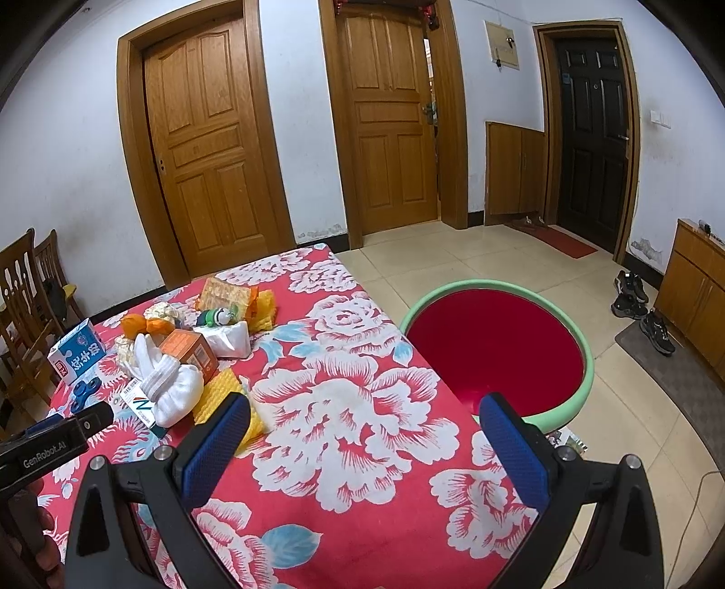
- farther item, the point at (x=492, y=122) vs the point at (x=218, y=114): point at (x=492, y=122)
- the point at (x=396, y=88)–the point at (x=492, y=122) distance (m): 0.78
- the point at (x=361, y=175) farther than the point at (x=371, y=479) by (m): 1.68
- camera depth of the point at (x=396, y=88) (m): 1.55
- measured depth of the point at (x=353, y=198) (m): 1.72
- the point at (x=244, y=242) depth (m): 1.84
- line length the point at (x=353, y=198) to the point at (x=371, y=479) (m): 1.78
